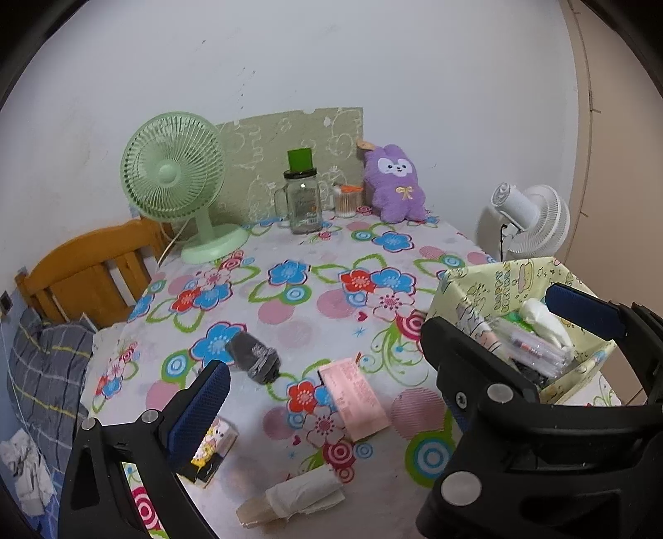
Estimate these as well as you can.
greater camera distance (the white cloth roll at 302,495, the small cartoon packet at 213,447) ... the small cartoon packet
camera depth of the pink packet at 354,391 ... 24 centimetres
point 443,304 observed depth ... 23 centimetres
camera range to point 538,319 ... 22 centimetres
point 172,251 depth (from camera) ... 57 centimetres
